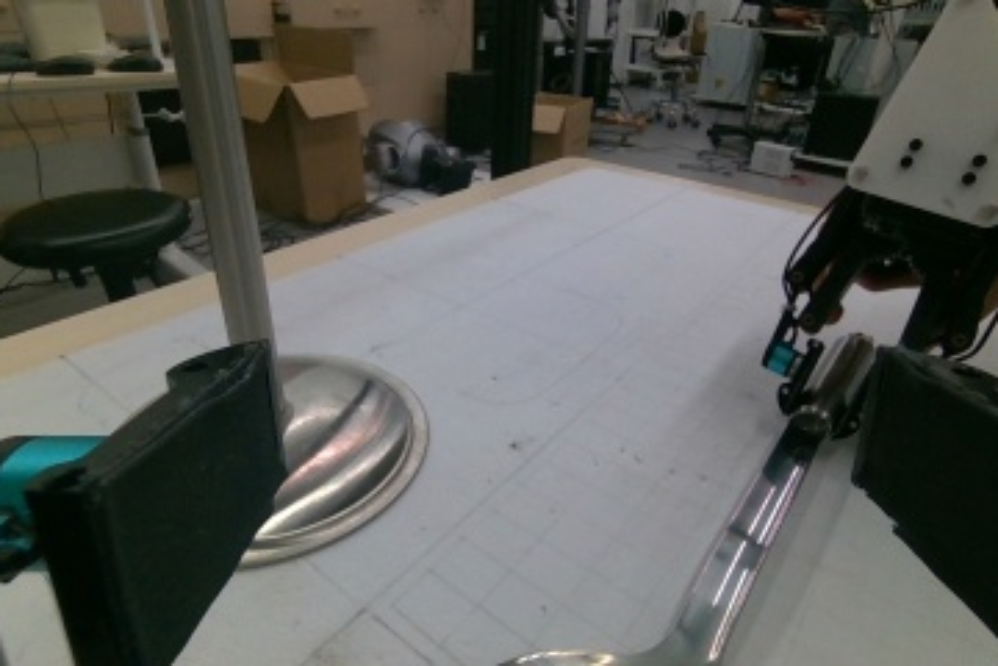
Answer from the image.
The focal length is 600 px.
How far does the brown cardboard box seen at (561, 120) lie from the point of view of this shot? 268.1 centimetres
